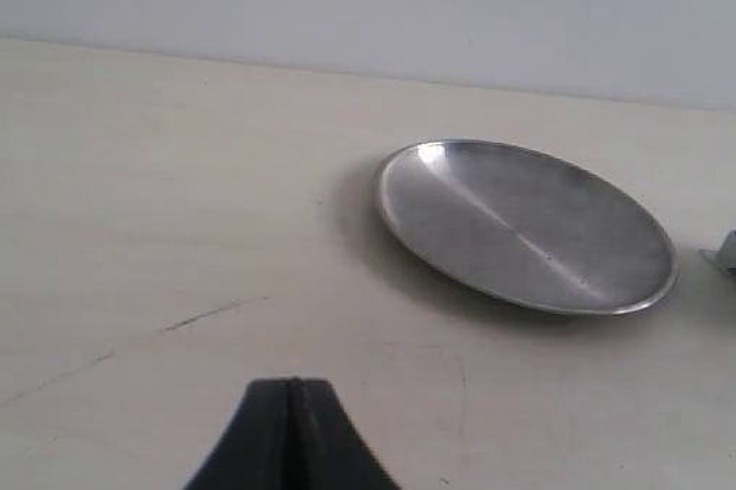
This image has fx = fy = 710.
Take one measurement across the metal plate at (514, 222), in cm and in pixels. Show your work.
Actual span ≈ 19.9 cm
Opposite edges: (378, 178), (674, 277)
Apparent span = √((674 − 378)² + (277 − 178)²) = 312 px
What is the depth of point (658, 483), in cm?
33.5
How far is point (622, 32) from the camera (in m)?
0.680
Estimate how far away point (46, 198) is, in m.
0.459
